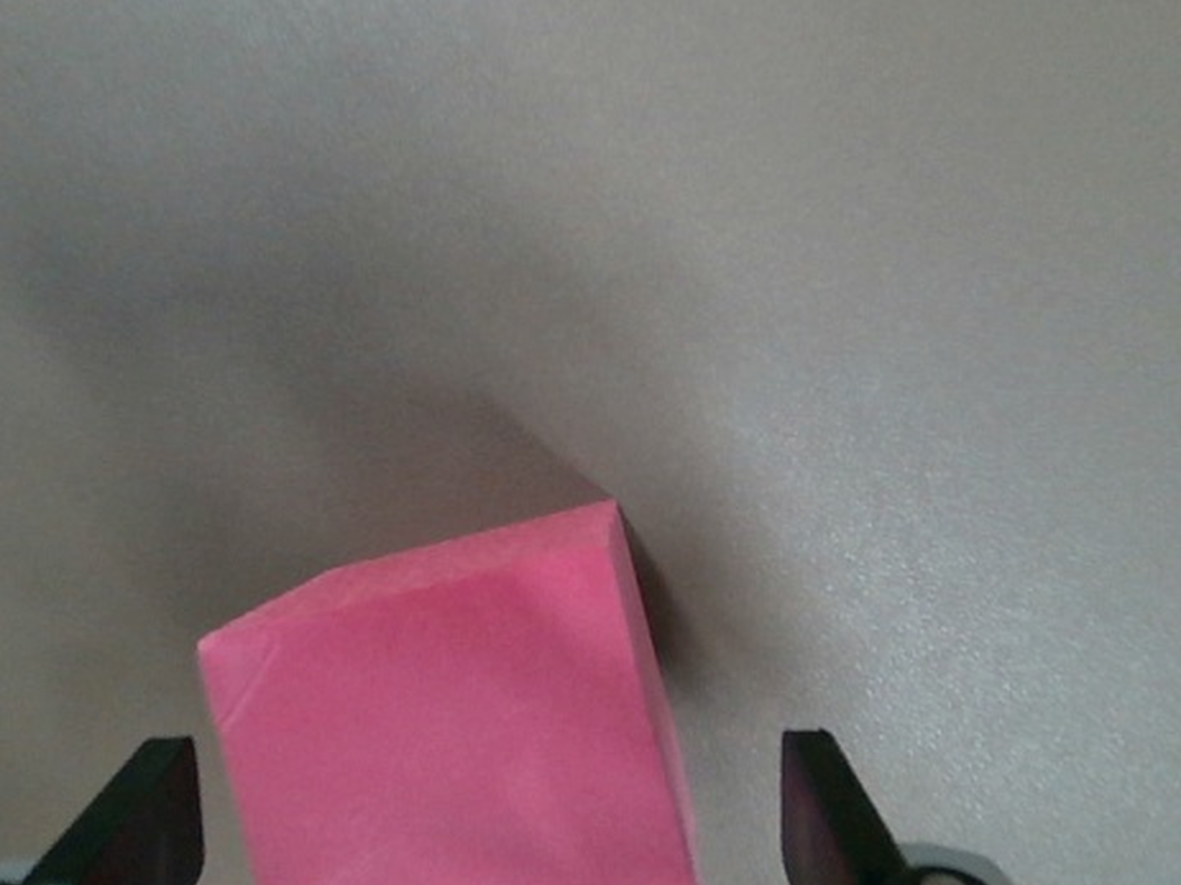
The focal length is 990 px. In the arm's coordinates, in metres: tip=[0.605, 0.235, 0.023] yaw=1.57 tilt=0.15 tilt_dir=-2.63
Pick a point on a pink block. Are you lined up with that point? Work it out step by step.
Pink block: pixel (453, 755)
Going straight down, the gripper lands at: (493, 747)
Offset right in the image ~ -0.001 m
Offset up in the image ~ 0.011 m
Image right, in the arm's axes = (cos(yaw), sin(yaw)) = (cos(1.57), sin(1.57)) = (0.001, 1.000)
Image up, in the arm's axes = (-sin(yaw), cos(yaw)) = (-1.000, 0.001)
Move = offset right * image right + offset up * image up = -0.001 * (0.001, 1.000) + 0.011 * (-1.000, 0.001) = (-0.011, -0.001) m
New position = tip + move = (0.605, 0.235) + (-0.011, -0.001) = (0.594, 0.234) m
Length of the move = sqrt((-0.011)**2 + (-0.001)**2) = 0.011 m
Lined up (within 0.02 m)? 0.011 < 0.02, so yes
